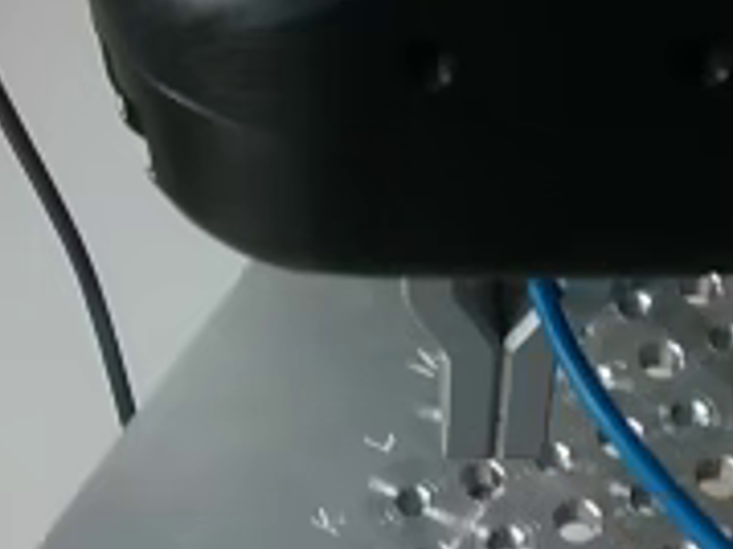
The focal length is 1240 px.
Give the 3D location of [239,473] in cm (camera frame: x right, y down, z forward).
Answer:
(-2.5, 4.0, 24.6)

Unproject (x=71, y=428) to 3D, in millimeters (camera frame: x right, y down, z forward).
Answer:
(-252, 131, 1063)

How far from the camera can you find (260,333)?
0.873ft

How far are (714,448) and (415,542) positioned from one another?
6.0 centimetres

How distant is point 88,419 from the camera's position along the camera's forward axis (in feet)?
3.500

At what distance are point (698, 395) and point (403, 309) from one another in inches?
2.53

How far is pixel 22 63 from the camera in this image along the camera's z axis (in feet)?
4.375

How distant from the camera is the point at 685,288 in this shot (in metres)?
0.259

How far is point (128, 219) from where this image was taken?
1181mm

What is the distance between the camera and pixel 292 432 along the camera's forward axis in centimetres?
25.1

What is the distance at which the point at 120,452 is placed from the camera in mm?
253

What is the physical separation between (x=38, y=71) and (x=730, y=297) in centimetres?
116.4

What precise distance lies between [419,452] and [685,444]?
0.169 feet

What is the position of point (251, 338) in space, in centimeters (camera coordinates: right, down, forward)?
(-2.4, 1.4, 26.6)

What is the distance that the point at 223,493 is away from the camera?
244 millimetres

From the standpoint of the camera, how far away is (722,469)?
234 mm
